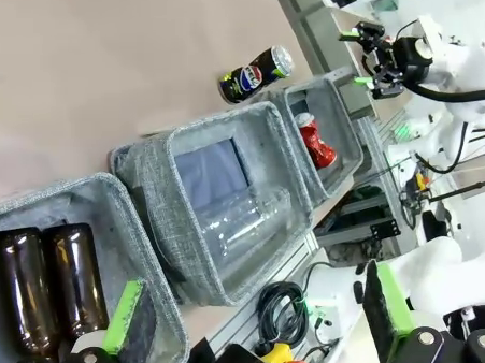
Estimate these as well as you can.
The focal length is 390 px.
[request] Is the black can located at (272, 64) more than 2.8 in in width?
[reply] No
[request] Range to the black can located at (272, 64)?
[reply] 24.1 in
